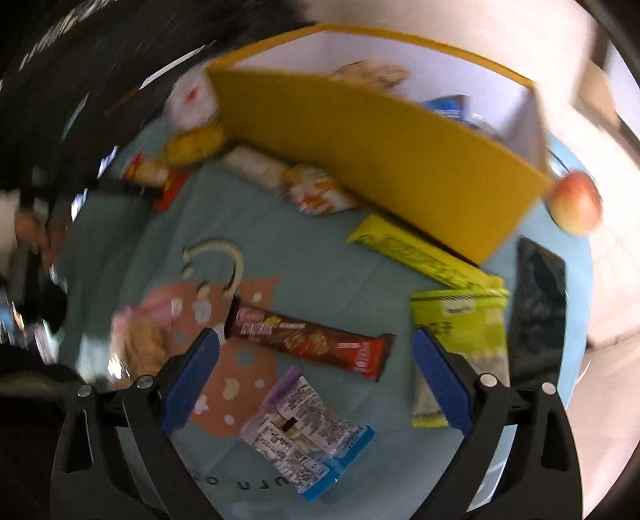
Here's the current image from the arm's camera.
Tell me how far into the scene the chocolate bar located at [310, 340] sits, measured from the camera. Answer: I'd estimate 17.3 cm.
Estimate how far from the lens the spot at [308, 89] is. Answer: Close to 13.7 cm.
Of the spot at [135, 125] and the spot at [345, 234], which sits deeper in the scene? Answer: The more distant is the spot at [135, 125].
